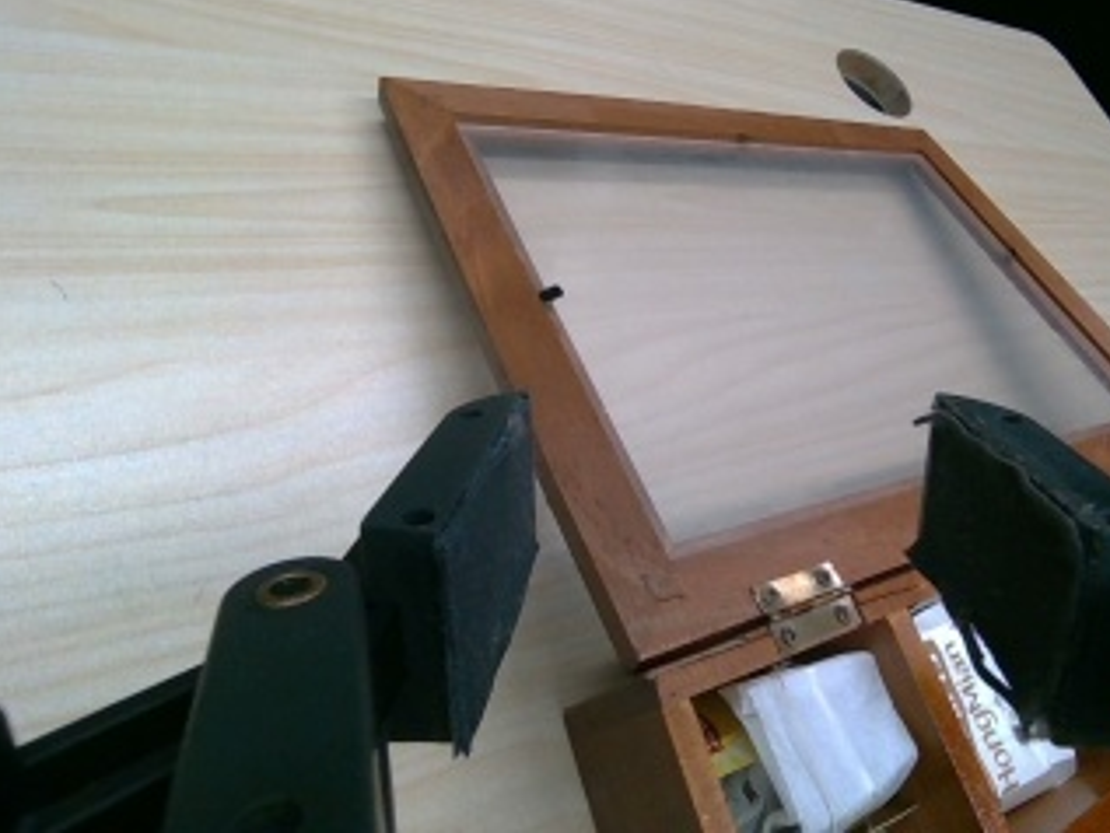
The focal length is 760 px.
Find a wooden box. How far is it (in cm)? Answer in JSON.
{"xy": [747, 274], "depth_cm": 28.7}
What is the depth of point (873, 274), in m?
0.323
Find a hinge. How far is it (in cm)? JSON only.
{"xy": [807, 600], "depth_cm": 16.7}
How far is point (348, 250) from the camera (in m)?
0.216
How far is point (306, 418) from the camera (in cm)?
18.8
